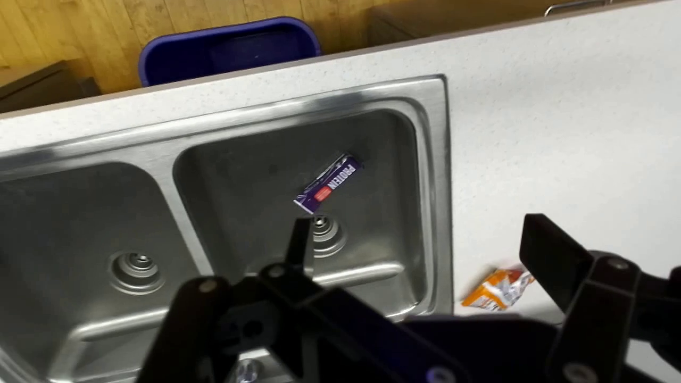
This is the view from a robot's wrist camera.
Q: How far are the surface at [181, 155] and the surface at [391, 109] from each other?
A: 30.3 cm
Q: How far are the surface at [199, 179] and the surface at [158, 94] from each other?
A: 18.9 cm
Q: How far are the surface at [111, 288] and the surface at [432, 153] from each other?
A: 69.1 cm
Q: Let me know the depth of the surface at [199, 179].
A: 64.9 cm
Q: depth check: the surface at [181, 155] vs the surface at [111, 288], which is farther
A: the surface at [111, 288]
Q: Quick one: depth of the surface at [391, 109]?
A: 54.6 cm
